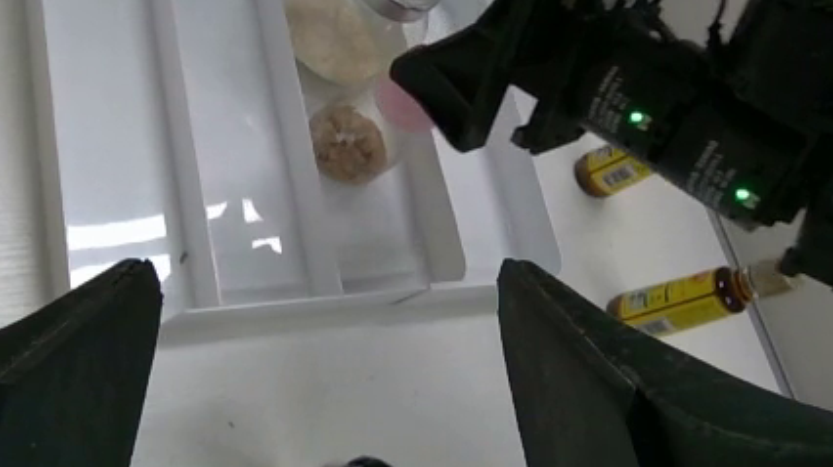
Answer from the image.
Question: What's the distance between the gripper's fingertips and the white ridged tray @ column 176, row 100?
a) 34.5 centimeters
b) 9.2 centimeters
c) 17.8 centimeters
d) 66.9 centimeters
Answer: a

